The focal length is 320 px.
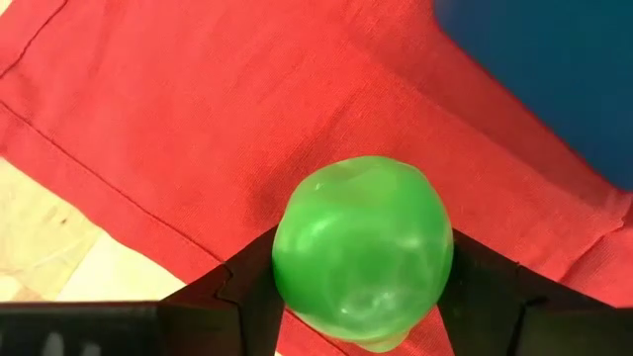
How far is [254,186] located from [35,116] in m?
0.08

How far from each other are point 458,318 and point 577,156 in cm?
7.9

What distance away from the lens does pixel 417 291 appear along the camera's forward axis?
0.238ft

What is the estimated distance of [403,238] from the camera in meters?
0.07

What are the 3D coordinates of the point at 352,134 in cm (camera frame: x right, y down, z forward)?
(1.2, -1.6, 11.3)

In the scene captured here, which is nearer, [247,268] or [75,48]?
[247,268]

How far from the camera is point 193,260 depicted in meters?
0.11

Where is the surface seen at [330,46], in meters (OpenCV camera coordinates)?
(0.004, -0.047, 0.113)

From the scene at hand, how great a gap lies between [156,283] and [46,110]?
0.07m

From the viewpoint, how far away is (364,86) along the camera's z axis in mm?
113

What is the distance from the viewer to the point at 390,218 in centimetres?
7.2

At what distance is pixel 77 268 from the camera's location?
0.12 meters

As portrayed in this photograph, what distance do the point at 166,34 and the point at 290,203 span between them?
0.08 meters

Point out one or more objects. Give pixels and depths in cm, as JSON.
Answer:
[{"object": "round green fruit", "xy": [361, 253], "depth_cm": 7.1}]

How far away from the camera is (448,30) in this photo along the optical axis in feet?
0.36

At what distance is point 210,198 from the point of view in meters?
0.11

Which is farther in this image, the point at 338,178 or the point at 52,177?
the point at 52,177
